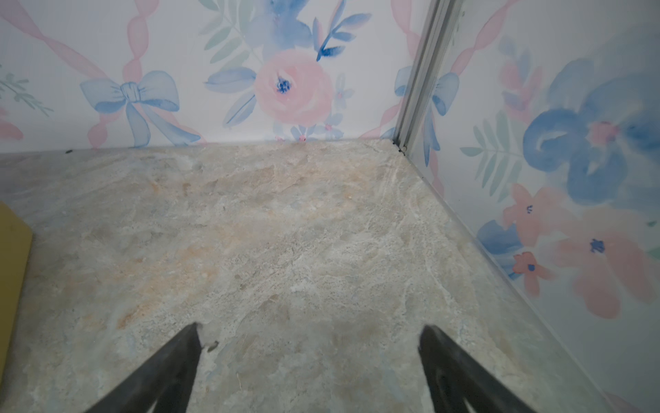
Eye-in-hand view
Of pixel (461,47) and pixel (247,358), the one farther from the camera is pixel (461,47).
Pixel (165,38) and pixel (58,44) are 0.143 meters apart.
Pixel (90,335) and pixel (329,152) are 0.367 meters apart.
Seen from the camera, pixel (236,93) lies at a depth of 0.404 meters.
